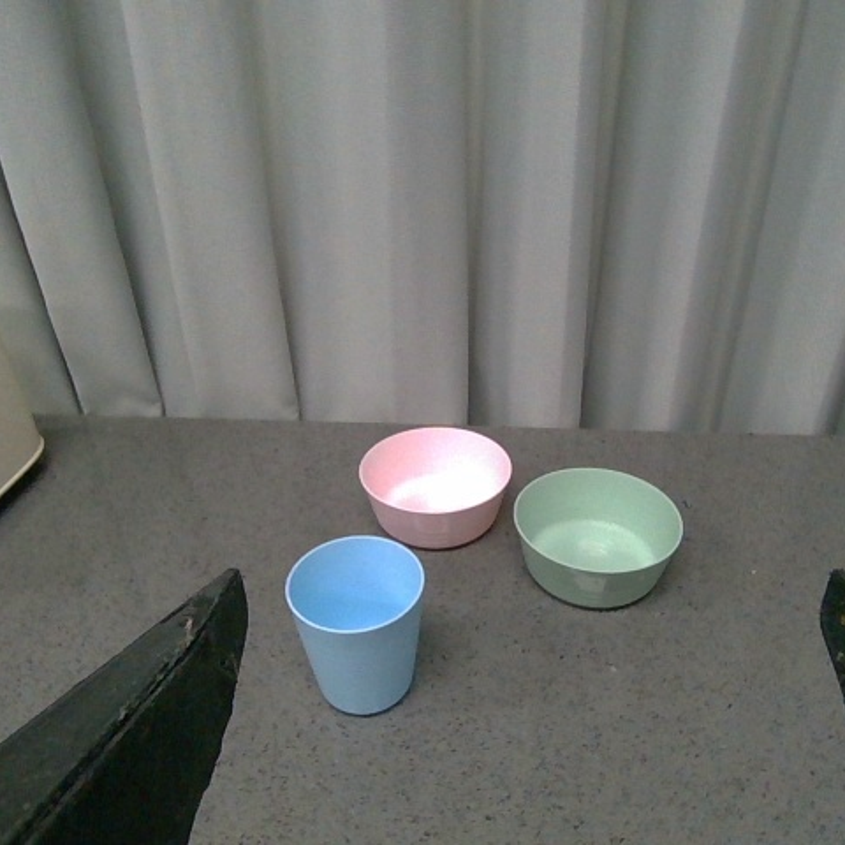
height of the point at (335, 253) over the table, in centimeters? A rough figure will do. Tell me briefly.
It's 17cm up.
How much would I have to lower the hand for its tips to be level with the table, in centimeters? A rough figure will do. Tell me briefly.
The tips are 28cm up.
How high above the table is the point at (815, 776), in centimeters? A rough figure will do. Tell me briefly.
Its height is 0cm.
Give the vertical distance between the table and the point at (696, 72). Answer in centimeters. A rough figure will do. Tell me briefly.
It's 32cm up.
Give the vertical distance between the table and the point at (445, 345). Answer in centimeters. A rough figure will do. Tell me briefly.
Its height is 9cm.
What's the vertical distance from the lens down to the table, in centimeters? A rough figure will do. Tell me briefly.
The camera is at 35cm.
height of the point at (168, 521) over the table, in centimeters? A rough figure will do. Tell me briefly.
Its height is 0cm.
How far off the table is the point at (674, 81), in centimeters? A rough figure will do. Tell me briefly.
It's 31cm up.
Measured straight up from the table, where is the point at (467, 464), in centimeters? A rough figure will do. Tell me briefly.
It's 2cm up.
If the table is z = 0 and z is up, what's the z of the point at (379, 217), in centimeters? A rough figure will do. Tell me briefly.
It's 21cm up.
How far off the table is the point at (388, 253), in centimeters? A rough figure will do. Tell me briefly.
It's 18cm up.
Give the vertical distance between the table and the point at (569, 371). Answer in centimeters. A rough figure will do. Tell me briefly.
Its height is 6cm.
